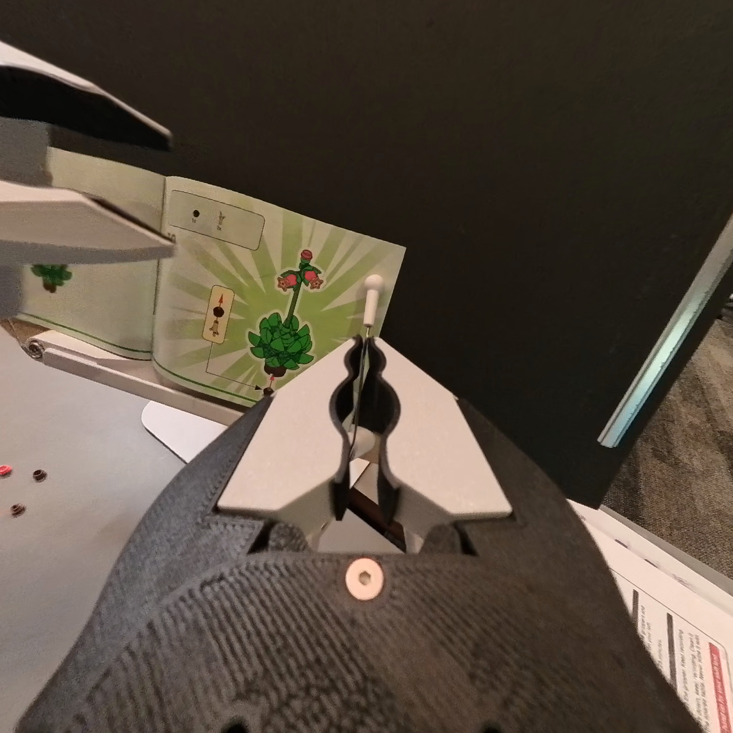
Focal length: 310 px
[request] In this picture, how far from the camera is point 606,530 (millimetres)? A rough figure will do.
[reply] 316 millimeters
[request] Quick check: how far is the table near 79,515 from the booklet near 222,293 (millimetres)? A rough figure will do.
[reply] 234 millimeters
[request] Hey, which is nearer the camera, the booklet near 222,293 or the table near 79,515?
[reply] The booklet
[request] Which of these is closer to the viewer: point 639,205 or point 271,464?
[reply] Point 271,464
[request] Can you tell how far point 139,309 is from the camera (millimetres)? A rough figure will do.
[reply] 179 millimeters
